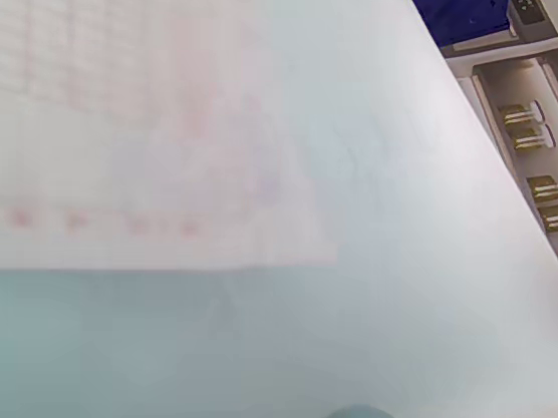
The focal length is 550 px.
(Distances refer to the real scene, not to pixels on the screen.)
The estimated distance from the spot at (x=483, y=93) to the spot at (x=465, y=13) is 39.5 cm.
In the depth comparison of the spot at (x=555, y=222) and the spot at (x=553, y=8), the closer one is the spot at (x=555, y=222).
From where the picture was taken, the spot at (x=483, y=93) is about 85.6 cm away.
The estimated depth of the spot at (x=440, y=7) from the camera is 48.8 cm.
